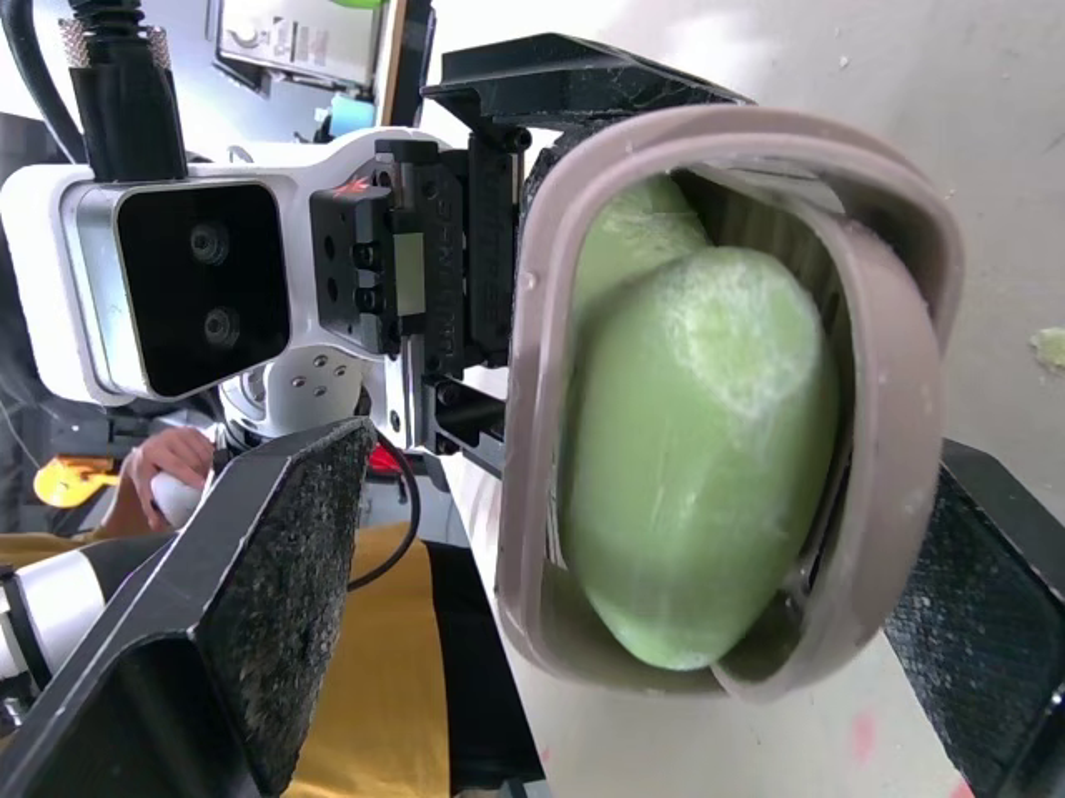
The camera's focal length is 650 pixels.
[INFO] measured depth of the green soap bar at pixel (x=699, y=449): 0.058 m.
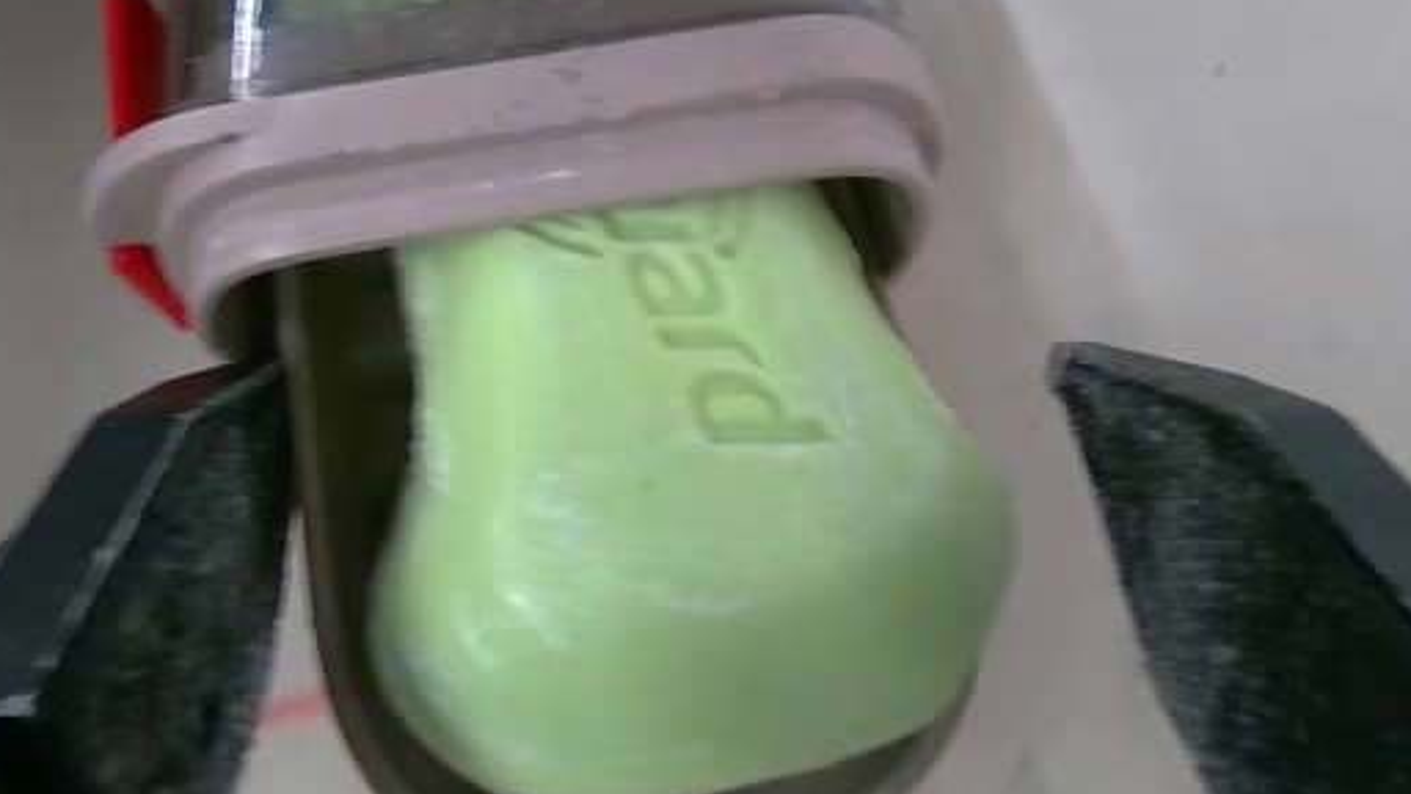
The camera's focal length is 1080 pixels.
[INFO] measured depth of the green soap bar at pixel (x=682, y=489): 0.073 m.
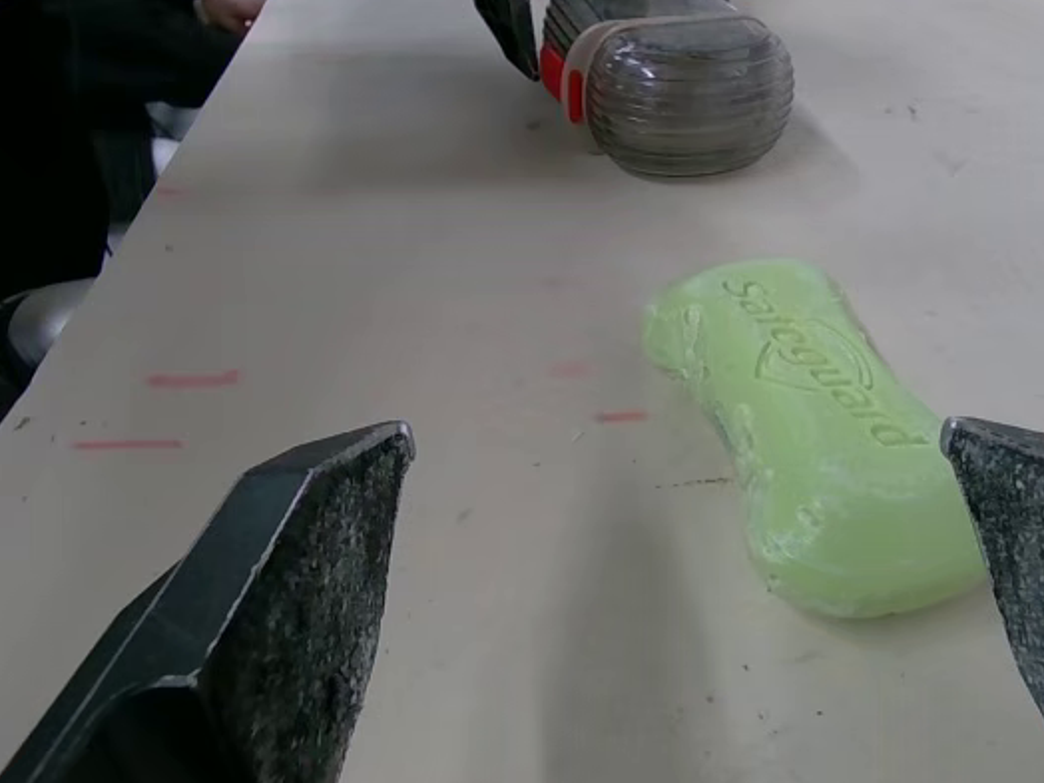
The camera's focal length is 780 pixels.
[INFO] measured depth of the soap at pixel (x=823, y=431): 0.145 m.
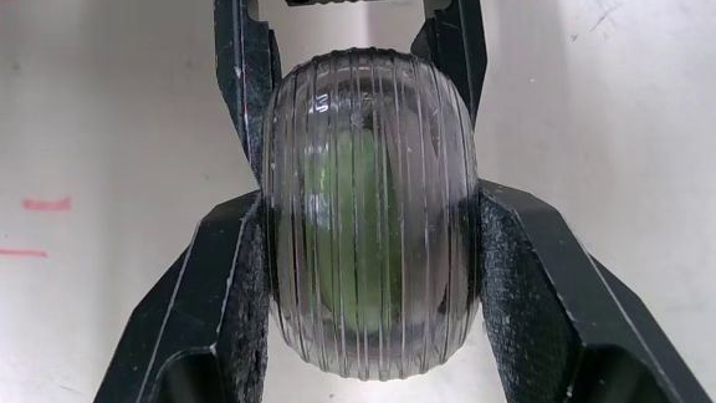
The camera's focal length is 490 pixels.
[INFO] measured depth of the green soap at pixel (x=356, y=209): 0.083 m.
